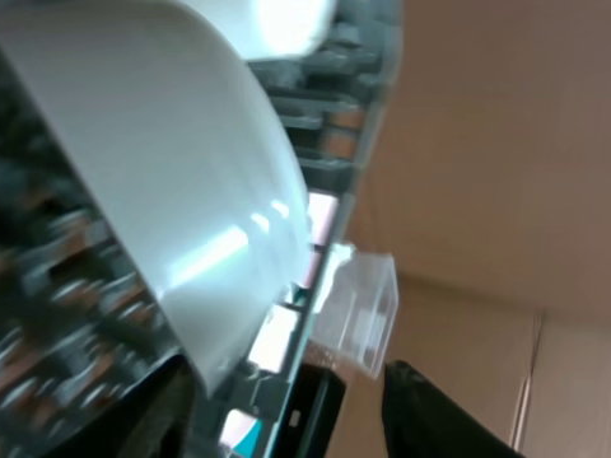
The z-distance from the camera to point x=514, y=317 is 121.9 cm.
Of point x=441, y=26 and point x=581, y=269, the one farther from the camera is point x=581, y=269.
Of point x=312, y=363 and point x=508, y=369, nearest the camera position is point x=312, y=363.
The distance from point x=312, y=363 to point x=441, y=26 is 55.8 cm.
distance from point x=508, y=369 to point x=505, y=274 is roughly 31.5 cm
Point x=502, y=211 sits 79.3 cm from the camera.
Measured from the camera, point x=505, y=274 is 105.6 cm away.
